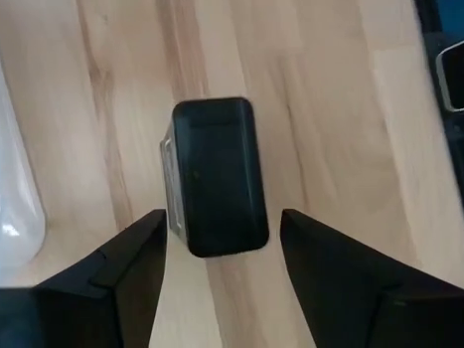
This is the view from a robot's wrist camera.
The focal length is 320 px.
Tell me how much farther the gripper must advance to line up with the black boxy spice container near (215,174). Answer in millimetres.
11
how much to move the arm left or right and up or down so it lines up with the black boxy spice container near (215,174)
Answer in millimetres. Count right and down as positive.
(-2, -15)
